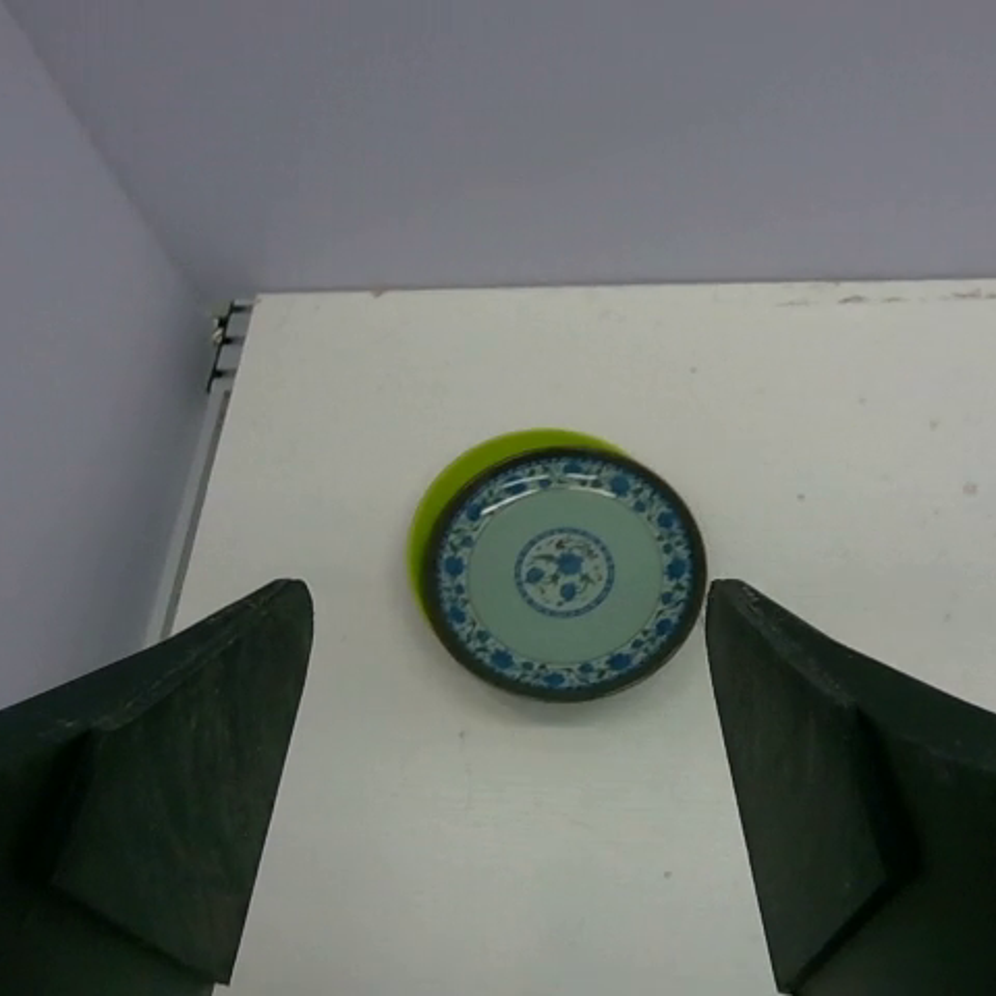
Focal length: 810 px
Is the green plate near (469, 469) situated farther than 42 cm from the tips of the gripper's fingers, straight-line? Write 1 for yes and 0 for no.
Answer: 0
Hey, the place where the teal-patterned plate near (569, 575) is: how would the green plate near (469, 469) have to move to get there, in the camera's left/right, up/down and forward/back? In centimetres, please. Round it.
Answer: right 6 cm; down 6 cm; back 4 cm
